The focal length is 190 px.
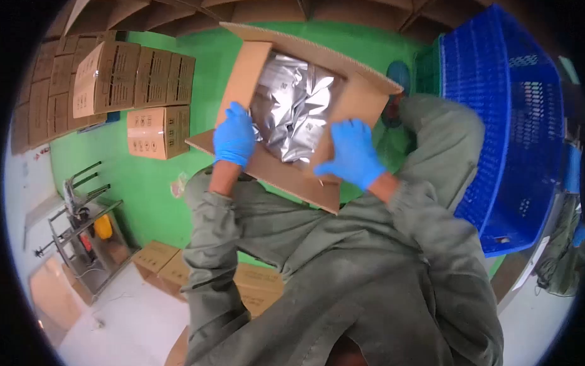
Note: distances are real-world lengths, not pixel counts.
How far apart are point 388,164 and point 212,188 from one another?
2.172ft

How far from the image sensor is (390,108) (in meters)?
0.645

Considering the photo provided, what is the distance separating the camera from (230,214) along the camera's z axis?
318mm

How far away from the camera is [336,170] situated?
35.5 centimetres

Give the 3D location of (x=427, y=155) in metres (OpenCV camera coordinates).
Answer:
(0.266, -0.055, 0.312)

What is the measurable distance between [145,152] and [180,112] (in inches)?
10.60

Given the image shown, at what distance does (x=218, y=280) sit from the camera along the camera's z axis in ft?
0.929

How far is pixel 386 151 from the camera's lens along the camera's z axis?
0.709 m

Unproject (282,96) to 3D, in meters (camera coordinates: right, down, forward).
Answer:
(-0.026, -0.207, 0.428)

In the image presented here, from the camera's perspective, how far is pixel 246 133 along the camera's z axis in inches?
13.40

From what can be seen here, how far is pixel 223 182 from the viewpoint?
12.85 inches

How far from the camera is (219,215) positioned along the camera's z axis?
30.5cm

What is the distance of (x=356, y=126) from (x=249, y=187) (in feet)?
0.854

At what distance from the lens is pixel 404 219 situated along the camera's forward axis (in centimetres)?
27.1

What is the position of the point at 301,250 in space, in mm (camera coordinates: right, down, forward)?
(19, 146, 403)
